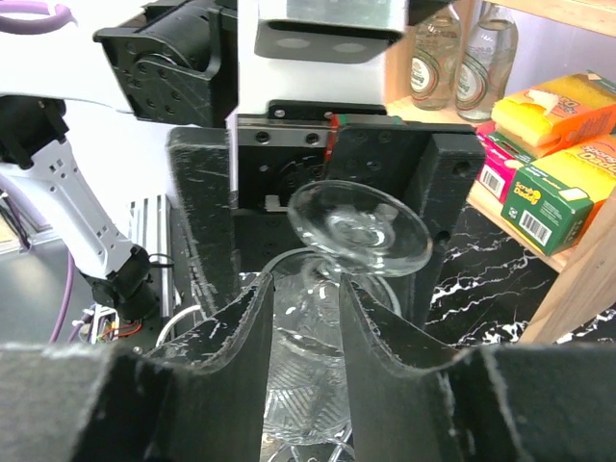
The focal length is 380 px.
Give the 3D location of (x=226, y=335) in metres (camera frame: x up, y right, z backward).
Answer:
(-0.023, -0.019, -0.086)

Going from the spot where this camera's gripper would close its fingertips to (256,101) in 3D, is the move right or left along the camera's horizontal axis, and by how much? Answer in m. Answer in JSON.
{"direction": "left", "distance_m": 0.020}

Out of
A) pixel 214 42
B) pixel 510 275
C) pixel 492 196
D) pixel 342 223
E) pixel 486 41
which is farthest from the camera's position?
pixel 510 275

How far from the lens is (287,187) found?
0.152 m

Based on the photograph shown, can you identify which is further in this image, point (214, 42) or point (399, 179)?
point (214, 42)

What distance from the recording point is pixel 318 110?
147 millimetres

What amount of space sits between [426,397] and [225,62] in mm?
210

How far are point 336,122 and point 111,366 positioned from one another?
0.124 metres

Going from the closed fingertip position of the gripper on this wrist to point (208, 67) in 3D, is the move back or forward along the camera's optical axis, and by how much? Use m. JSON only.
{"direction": "forward", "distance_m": 0.060}

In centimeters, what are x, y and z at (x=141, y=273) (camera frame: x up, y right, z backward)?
(-5.9, -25.8, -56.8)

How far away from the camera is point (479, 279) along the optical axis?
624 millimetres

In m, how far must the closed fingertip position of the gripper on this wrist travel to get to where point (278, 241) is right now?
0.022

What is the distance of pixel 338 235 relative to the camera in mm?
140

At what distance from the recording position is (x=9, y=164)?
1.214ft

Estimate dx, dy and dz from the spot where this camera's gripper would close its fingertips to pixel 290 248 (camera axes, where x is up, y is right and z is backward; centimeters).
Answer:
(1.4, -0.7, -1.0)

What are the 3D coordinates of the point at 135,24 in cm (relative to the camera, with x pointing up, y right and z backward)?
(12.6, -10.6, -22.3)

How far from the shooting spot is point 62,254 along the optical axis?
76.5 centimetres

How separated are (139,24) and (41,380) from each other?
0.249 meters

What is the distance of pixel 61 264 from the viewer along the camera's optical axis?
0.745 m

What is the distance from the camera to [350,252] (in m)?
0.138

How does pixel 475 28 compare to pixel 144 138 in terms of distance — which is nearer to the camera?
pixel 475 28

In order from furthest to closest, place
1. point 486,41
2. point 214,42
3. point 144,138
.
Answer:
point 144,138, point 486,41, point 214,42

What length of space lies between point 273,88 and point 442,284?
1.804ft

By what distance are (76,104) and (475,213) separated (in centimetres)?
77.0

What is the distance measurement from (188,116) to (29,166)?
25.5 centimetres

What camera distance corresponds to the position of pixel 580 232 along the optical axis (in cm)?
36.3
